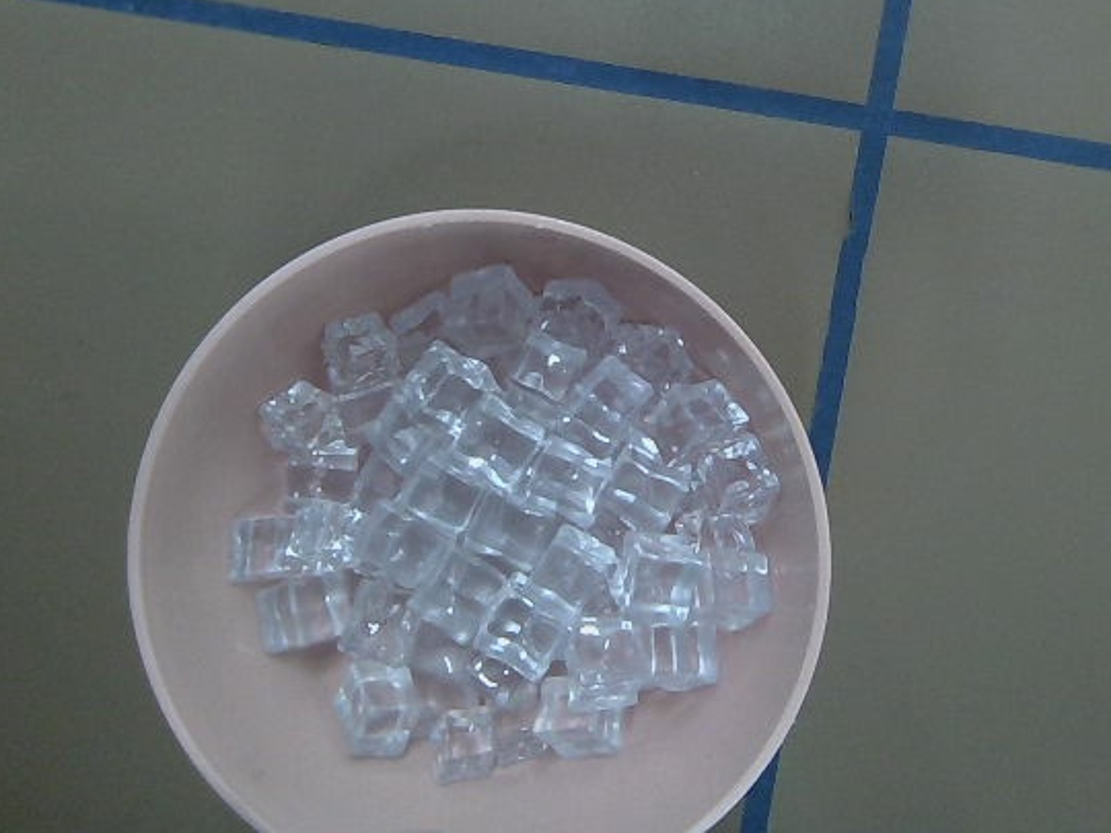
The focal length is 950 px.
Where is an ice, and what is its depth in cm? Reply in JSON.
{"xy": [377, 704], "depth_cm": 31.4}
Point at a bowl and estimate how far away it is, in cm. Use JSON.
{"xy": [249, 714], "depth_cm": 29.7}
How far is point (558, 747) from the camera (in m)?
0.323
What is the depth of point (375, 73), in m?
0.366
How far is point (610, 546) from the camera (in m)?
0.313
